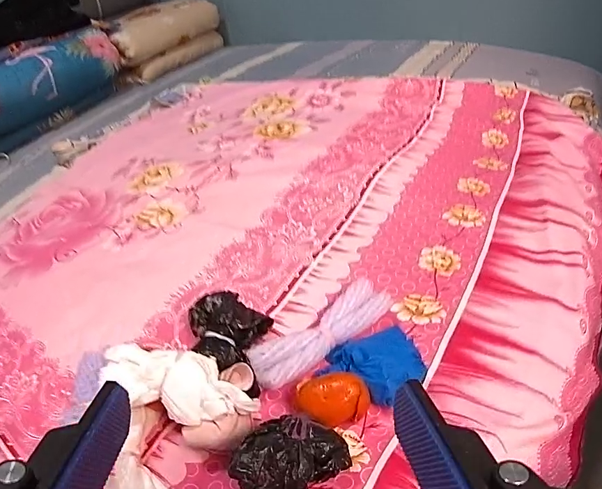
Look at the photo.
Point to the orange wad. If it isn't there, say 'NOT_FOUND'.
(331, 397)
